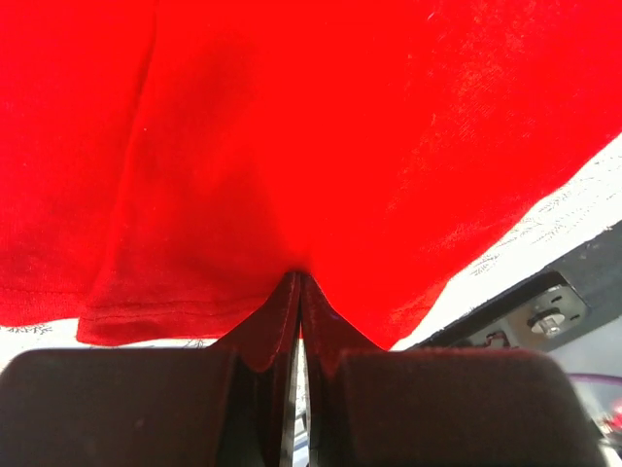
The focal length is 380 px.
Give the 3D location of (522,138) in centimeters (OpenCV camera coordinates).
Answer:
(6.9, -3.1, 11.9)

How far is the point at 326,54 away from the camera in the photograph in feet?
0.306

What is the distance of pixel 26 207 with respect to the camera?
10.6 centimetres

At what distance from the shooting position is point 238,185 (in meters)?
0.114

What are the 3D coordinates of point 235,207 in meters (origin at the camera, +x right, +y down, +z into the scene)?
(-0.021, -0.009, 0.119)

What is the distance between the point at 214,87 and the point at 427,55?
0.055m

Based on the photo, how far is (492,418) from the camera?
0.030 meters

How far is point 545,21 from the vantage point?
0.315 ft

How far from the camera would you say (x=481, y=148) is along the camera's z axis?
119mm

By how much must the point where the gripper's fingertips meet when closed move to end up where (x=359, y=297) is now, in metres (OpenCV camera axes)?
(0.024, 0.007, 0.007)

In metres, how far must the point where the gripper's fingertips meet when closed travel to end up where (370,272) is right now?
0.028

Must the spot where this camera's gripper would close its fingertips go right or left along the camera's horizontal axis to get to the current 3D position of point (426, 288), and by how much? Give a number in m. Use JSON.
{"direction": "right", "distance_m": 0.053}

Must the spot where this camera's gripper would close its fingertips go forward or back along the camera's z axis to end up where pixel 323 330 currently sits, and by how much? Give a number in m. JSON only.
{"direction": "back", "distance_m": 0.060}

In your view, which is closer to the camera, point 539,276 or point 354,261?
point 354,261

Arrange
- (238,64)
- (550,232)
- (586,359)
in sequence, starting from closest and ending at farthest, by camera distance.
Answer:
1. (238,64)
2. (550,232)
3. (586,359)

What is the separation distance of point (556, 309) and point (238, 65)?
0.707ft

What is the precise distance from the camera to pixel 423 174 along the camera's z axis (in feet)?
0.400

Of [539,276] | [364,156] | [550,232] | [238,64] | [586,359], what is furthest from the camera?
[586,359]

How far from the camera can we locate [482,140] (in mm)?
117

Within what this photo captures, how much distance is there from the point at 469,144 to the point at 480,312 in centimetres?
12.3

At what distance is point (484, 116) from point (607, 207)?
0.308ft

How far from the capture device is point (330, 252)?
138mm

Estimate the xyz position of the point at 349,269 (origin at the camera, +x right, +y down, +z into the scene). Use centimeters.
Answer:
(1.7, 1.2, 14.4)

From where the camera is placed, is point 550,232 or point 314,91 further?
point 550,232

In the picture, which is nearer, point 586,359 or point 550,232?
point 550,232

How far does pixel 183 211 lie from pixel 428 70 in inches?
3.18

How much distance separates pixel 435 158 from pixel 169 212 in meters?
0.084
